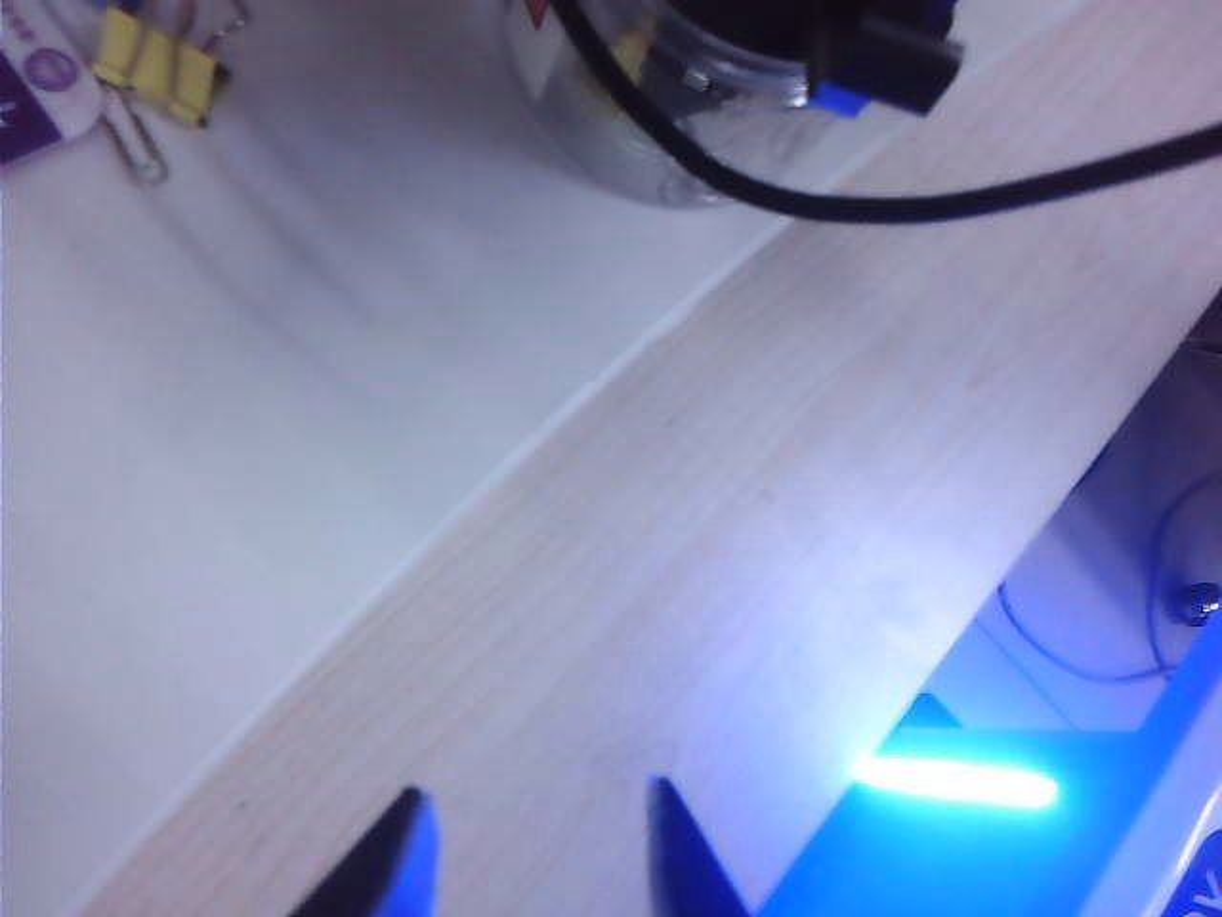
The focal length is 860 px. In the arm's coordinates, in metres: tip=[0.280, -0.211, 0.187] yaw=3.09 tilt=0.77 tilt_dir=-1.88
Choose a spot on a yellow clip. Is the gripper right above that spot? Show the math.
Yellow clip: pixel (167, 71)
Going straight down, the gripper lands at: (452, 716)
Offset right in the image: about -0.080 m
Offset up in the image: about 0.147 m
Image right, in the arm's axes = (cos(yaw), sin(yaw)) = (cos(3.09), sin(3.09)) = (-0.999, 0.052)
Image up, in the arm's axes = (-sin(yaw), cos(yaw)) = (-0.052, -0.999)
Move = offset right * image right + offset up * image up = -0.080 * (-0.999, 0.052) + 0.147 * (-0.052, -0.999) = (0.072, -0.151) m
Target = tip + move = (0.280, -0.211) + (0.072, -0.151) = (0.352, -0.362) m
Length of the move = sqrt(0.072^2 + (-0.151)^2) = 0.167 m
Lined up (within 0.02 m)? 0.167 >= 0.02, so no
